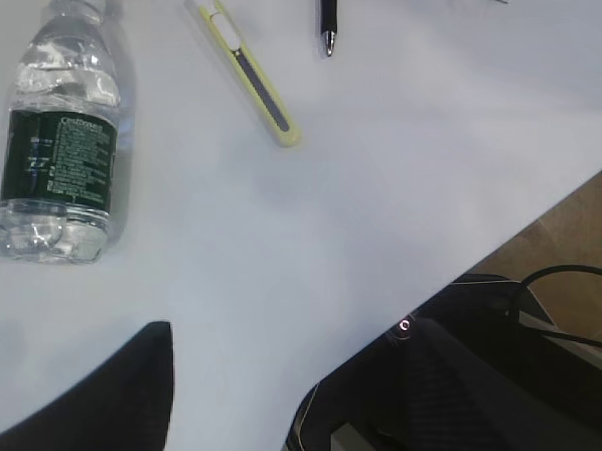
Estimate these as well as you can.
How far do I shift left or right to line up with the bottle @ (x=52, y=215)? Left 5.0 in
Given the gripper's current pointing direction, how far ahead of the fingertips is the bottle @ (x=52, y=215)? 6.0 in
